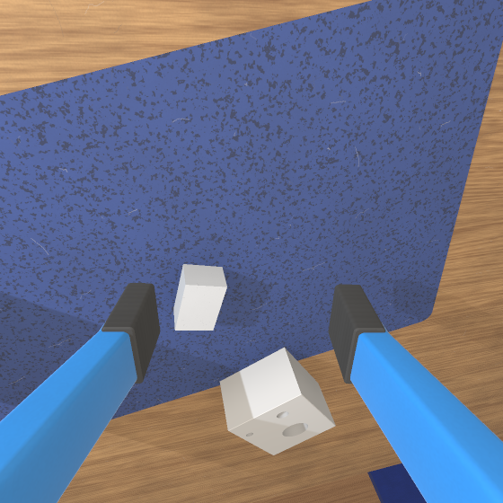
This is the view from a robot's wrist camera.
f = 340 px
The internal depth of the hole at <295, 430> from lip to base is 8 millimeters.
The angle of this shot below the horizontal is 50 deg.
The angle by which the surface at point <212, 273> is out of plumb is 0 deg.
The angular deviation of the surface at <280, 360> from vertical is 0 deg.
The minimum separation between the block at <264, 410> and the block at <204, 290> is 93 millimeters.
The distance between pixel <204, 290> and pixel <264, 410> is 137 millimeters.
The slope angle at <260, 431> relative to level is 0 deg.
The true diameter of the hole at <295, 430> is 26 millimeters.
